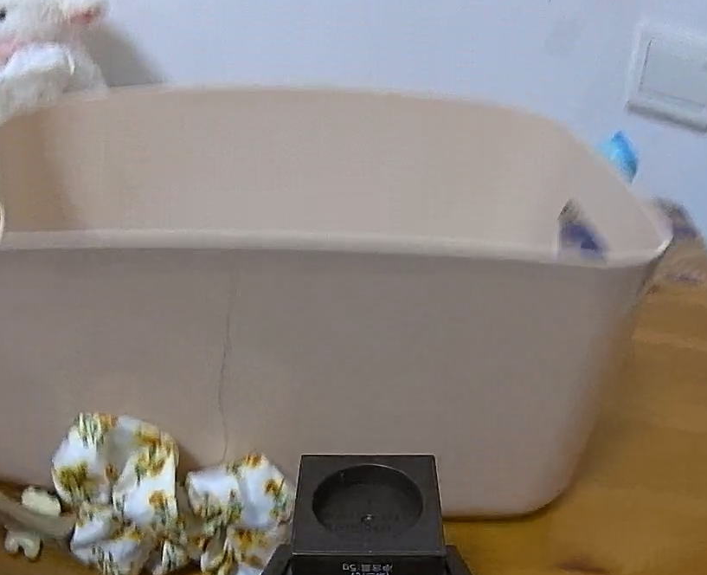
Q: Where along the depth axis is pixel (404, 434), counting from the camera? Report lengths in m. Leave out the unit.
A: 0.196
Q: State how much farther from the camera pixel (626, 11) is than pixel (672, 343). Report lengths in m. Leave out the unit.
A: 0.168
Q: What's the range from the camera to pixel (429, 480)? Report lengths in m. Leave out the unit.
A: 0.124
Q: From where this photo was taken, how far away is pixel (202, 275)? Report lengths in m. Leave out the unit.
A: 0.164
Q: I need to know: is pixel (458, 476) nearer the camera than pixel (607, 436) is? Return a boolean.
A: True
